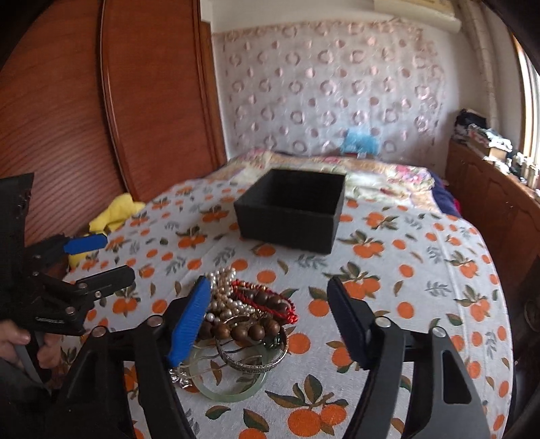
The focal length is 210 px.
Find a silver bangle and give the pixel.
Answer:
(252, 359)

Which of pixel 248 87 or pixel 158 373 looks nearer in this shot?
pixel 158 373

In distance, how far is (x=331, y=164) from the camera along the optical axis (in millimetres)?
1286

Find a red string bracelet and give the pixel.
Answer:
(270,301)

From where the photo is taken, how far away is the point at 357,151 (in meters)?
1.716

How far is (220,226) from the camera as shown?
0.322 metres

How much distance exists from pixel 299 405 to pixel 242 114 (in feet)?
7.840

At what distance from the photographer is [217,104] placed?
1.985 m

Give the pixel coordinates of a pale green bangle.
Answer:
(229, 388)

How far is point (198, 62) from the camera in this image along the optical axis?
969mm

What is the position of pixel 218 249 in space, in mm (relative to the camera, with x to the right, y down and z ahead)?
(-68, 30, 278)

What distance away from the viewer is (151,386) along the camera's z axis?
3.9 centimetres

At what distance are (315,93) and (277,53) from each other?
58.3cm

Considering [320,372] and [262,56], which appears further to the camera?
[262,56]

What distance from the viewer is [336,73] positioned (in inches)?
58.06

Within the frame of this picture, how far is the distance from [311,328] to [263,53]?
2.305 meters

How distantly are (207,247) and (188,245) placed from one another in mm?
33

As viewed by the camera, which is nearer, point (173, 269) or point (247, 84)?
point (173, 269)

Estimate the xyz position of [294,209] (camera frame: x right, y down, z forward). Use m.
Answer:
(0.042, -0.031, 0.347)

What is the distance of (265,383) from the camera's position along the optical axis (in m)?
0.136
